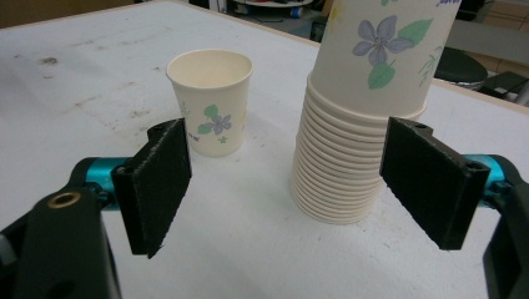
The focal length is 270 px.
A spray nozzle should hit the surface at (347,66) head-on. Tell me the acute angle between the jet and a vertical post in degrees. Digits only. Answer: 84
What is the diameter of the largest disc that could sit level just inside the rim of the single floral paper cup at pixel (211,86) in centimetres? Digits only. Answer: 7
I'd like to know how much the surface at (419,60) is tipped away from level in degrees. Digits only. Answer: 85
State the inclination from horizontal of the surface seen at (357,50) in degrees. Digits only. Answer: 85
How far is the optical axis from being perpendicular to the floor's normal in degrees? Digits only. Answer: 42
